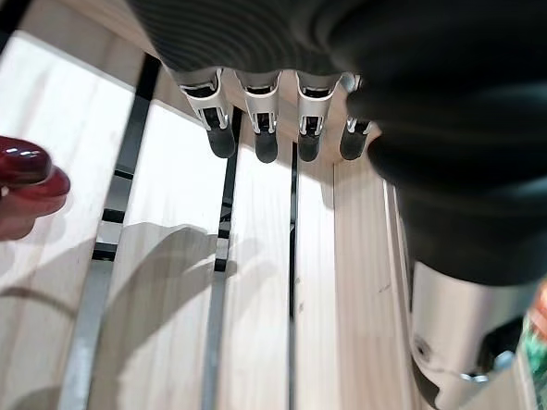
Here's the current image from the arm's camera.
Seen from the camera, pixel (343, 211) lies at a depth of 12 in.
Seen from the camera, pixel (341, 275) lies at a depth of 11 in.
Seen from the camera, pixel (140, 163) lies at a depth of 8 in.
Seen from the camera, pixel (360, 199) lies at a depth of 12 in.
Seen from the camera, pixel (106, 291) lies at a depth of 6 in.
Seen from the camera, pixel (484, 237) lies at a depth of 2 in.
